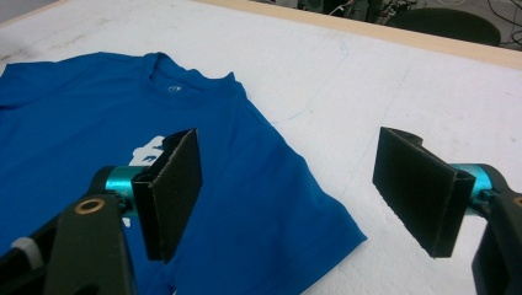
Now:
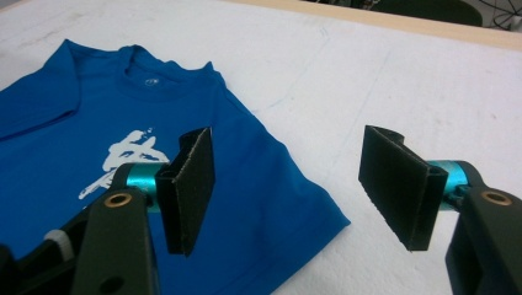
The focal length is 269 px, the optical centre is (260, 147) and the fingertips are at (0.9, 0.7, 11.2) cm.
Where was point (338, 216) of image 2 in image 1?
[355, 231]
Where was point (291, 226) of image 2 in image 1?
[308, 239]
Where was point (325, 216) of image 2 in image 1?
[342, 231]
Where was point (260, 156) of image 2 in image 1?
[279, 168]
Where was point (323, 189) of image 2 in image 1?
[340, 204]
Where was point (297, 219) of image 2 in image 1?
[314, 232]
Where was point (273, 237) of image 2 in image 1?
[291, 249]
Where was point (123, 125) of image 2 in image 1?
[145, 131]
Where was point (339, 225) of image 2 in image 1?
[355, 240]
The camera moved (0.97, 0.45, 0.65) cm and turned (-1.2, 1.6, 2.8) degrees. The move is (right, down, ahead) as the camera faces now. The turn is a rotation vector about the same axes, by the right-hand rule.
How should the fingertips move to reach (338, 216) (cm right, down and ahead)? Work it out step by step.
Same point in image 1: (355, 231)
Lens distortion: small
Without the rotation = (355, 231) rotated by (1.2, -1.6, -2.8) degrees = (350, 220)
Shift in x = 350 − 338 = 12 px
Pixels from centre = 350 − 260 = 90 px
Depth = (focal length × move right − pixels from centre × move ahead) / shift = (269 × 0.97 − 90 × 0.65) / 12 = (260.93 − 58.5) / 12 = 202.43 / 12 = 16.9 cm
Right of the camera = (x − centre x) × depth / focal length = (338 − 260) × 16.9 / 269 = 4.9 cm
Down from the camera = (y − centre y) × depth / focal length = (216 − 147) × 16.9 / 269 = 4.3 cm
From the fingertips = (right, down, depth) − fingertips = (4.9, 4.3, 16.9) − (0.9, 0.7, 11.2) = (4.0, 3.6, 5.7) cm
Between the fingers? no
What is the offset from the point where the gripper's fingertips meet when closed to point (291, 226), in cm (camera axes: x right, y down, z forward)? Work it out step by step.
Same point in image 1: (308, 239)
Lens distortion: small
Without the rotation = (308, 239) rotated by (1.2, -1.6, -2.8) degrees = (304, 230)
Shift in x = 304 − 291 = 13 px
Pixels from centre = 304 − 260 = 44 px
Depth = (focal length × move right − pixels from centre × move ahead) / shift = (269 × 0.97 − 44 × 0.65) / 13 = (260.93 − 28.6) / 13 = 232.33 / 13 = 17.9 cm
Right of the camera = (x − centre x) × depth / focal length = (291 − 260) × 17.9 / 269 = 2.1 cm
Down from the camera = (y − centre y) × depth / focal length = (226 − 147) × 17.9 / 269 = 5.3 cm
From the fingertips = (right, down, depth) − fingertips = (2.1, 5.3, 17.9) − (0.9, 0.7, 11.2) = (1.2, 4.6, 6.7) cm
Between the fingers? no
